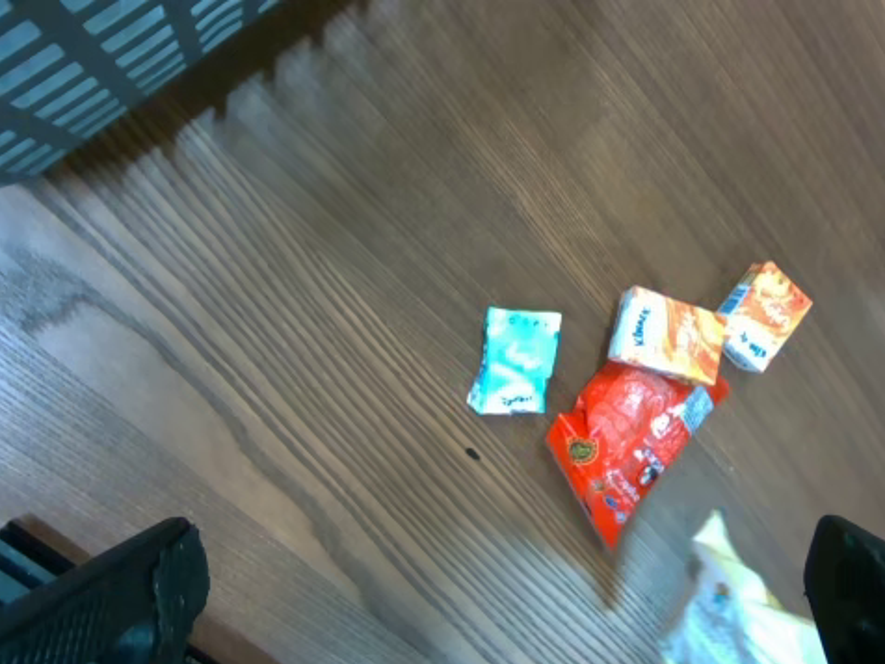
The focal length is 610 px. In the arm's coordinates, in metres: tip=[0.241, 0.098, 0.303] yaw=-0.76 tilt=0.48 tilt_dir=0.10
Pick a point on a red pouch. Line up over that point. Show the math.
Red pouch: pixel (640, 411)
Going straight down, the gripper lands at: (348, 339)
Error right in the image ≈ 0.198 m
Error up in the image ≈ -0.053 m
Image right, in the arm's axes = (cos(yaw), sin(yaw)) = (cos(-0.76), sin(-0.76)) = (0.725, -0.689)
Image up, in the arm's axes = (-sin(yaw), cos(yaw)) = (0.689, 0.725)
Move = error right × image right + error up × image up = 0.198 × (0.725, -0.689) + (-0.053) × (0.689, 0.725) = (0.107, -0.175) m
Target = tip + move = (0.241, 0.098) + (0.107, -0.175) = (0.348, -0.077) m
Length of the move = √(0.107² + (-0.175)²) = 0.205 m
Lined up already (within 0.02 m)? 0.205 ≥ 0.02, so no
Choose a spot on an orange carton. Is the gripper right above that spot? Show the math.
Orange carton: pixel (768, 305)
Going straight down, the gripper lands at: (348, 339)
Error right in the image ≈ 0.315 m
Error up in the image ≈ 0.022 m
Image right, in the arm's axes = (cos(yaw), sin(yaw)) = (cos(-0.76), sin(-0.76)) = (0.725, -0.689)
Image up, in the arm's axes = (-sin(yaw), cos(yaw)) = (0.689, 0.725)
Move = error right × image right + error up × image up = 0.315 × (0.725, -0.689) + 0.022 × (0.689, 0.725) = (0.244, -0.201) m
Target = tip + move = (0.241, 0.098) + (0.244, -0.201) = (0.485, -0.103) m
Length of the move = √(0.244² + (-0.201)²) = 0.316 m
Lined up (within 0.02 m)? 0.316 ≥ 0.02, so no
